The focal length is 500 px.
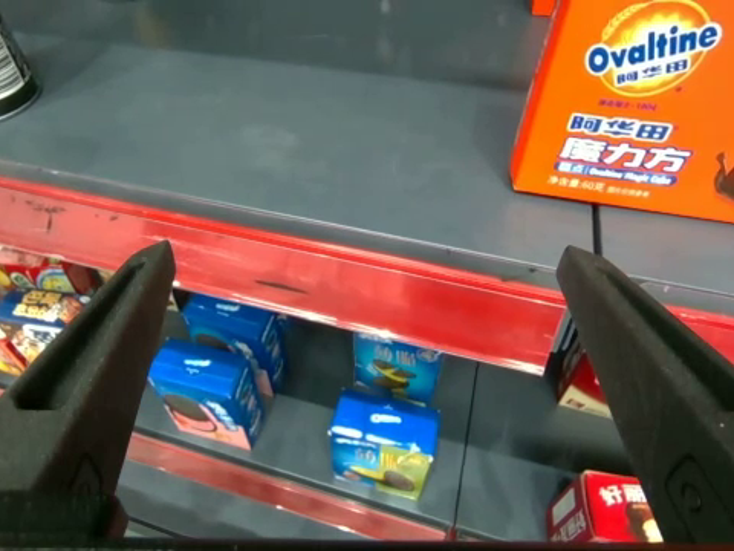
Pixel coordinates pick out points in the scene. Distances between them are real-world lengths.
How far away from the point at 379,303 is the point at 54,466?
0.177m

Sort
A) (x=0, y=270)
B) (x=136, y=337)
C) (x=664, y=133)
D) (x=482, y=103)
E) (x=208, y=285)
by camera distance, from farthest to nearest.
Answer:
(x=0, y=270)
(x=482, y=103)
(x=208, y=285)
(x=664, y=133)
(x=136, y=337)

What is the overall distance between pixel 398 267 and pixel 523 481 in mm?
459

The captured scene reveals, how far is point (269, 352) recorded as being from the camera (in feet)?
1.927

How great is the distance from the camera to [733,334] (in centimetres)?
20.0

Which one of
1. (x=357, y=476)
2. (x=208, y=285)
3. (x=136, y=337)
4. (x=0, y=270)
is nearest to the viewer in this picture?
(x=136, y=337)

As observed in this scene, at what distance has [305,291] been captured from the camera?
0.791ft

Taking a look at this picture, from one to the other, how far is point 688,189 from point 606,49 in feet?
0.249

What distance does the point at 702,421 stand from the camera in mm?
78

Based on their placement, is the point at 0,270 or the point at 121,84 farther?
the point at 0,270

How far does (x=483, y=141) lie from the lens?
0.274 meters

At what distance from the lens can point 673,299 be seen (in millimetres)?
208

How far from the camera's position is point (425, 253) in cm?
22.5

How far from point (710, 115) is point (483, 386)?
495 mm

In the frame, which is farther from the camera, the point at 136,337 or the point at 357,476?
the point at 357,476

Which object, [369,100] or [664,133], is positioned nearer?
[664,133]

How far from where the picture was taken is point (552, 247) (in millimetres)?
222

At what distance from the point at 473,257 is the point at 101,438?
17.0cm

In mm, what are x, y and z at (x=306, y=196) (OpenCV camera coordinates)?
(-30, -39, 245)

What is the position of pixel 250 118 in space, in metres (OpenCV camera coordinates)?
(-0.069, -0.092, 0.290)

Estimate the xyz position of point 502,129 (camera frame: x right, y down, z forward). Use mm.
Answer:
(74, -81, 281)

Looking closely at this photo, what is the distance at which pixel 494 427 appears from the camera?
617 mm

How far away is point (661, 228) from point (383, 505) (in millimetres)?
444
